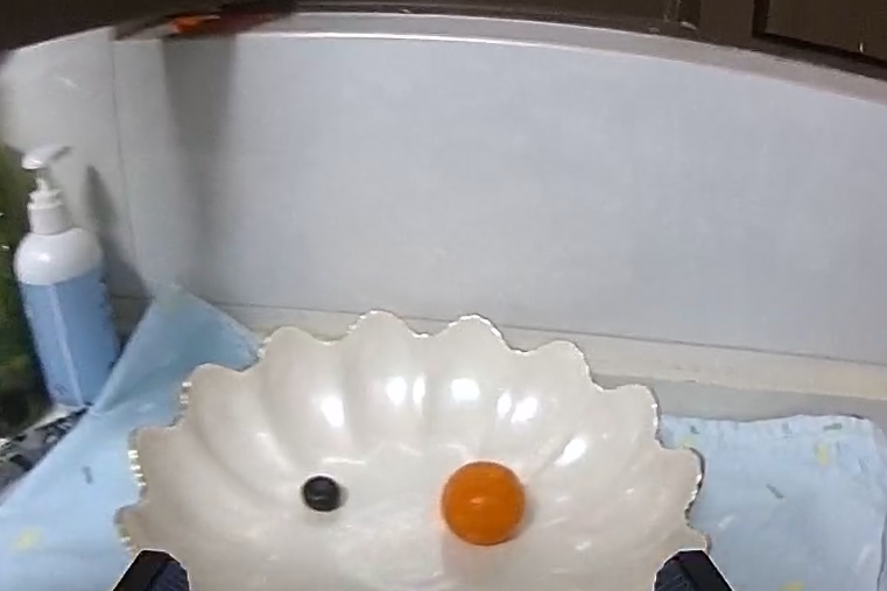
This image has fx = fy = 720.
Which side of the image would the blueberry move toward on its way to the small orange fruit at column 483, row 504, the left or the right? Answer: right
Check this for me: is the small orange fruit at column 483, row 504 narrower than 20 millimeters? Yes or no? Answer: no
